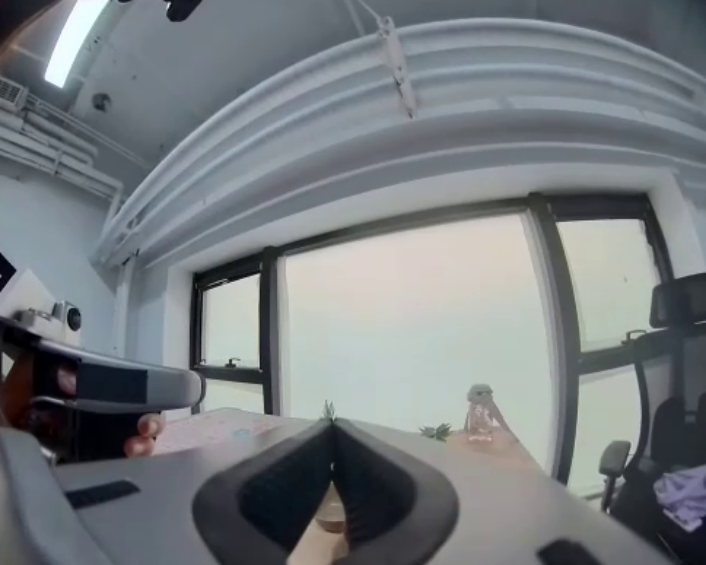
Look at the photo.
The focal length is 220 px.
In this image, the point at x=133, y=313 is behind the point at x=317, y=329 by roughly 0.29 metres.
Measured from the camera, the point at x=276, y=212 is 1.24 metres away.
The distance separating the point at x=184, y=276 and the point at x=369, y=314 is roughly 1.72 metres.
